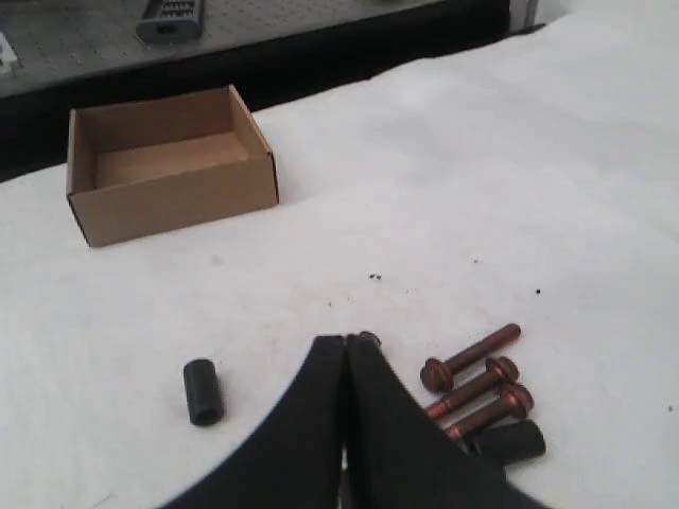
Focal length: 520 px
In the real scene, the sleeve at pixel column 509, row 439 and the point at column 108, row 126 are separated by 40.6 cm, point to point.
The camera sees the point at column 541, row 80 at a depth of 62.9 cm.
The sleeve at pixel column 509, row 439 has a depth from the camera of 25.1 cm.
